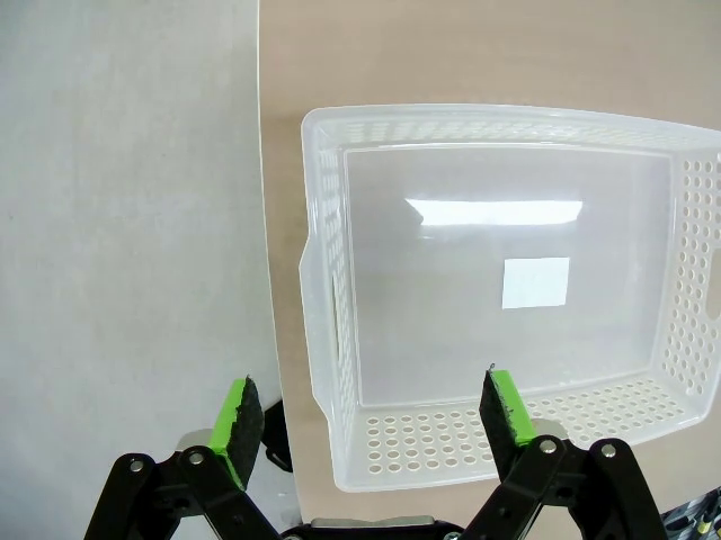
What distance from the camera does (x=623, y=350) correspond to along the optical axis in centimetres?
28.3

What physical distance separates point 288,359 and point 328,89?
0.604 ft

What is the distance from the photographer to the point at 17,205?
1114mm

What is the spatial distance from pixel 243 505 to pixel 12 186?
1659 mm

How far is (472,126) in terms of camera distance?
0.194 meters

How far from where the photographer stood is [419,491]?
316mm

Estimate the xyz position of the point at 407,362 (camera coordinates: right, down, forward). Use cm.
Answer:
(3.3, 6.2, 28.3)

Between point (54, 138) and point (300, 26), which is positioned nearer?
point (300, 26)

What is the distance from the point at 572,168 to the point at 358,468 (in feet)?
0.799

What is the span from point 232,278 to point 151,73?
0.693 m

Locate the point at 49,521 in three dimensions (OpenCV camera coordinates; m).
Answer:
(-1.848, 1.460, 1.567)

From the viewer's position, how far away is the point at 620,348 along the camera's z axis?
283 mm

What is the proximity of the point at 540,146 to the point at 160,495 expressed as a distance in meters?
0.277

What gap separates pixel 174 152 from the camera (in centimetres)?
109.0

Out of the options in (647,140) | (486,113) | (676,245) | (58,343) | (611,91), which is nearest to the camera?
(486,113)

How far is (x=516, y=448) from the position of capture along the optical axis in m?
0.120

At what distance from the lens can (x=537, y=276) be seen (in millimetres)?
267

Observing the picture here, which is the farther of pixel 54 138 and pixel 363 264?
pixel 54 138

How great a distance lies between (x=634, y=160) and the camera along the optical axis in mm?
244

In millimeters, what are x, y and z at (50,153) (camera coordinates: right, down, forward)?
(-1070, -422, 1072)

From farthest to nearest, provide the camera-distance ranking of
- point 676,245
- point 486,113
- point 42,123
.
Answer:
point 42,123 > point 676,245 > point 486,113

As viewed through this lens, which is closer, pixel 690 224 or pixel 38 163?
pixel 690 224

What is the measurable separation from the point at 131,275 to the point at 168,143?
44.3cm
